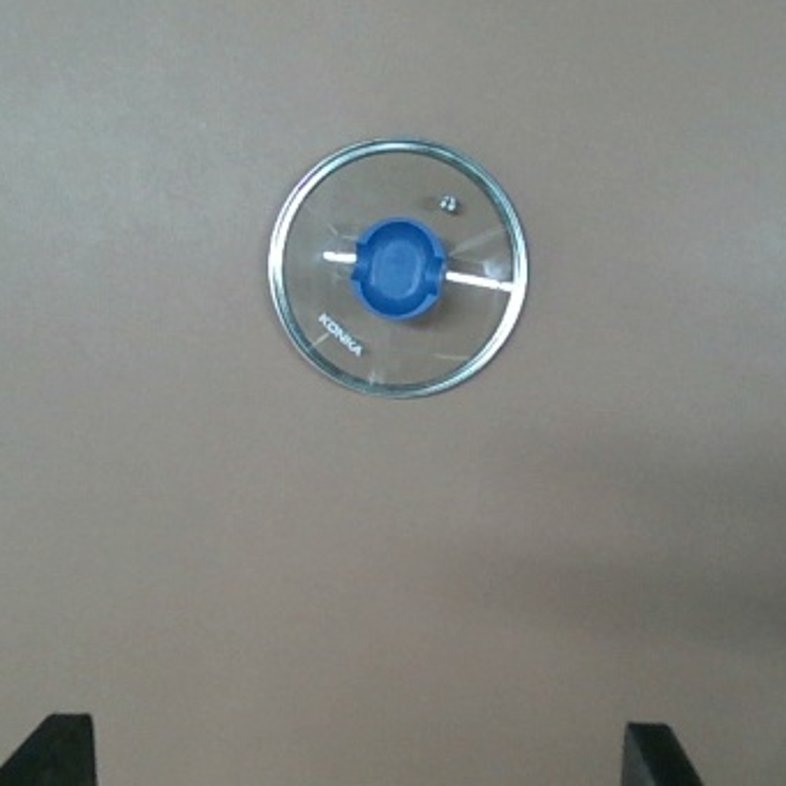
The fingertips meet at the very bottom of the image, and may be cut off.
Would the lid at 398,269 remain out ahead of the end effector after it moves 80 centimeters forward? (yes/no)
No
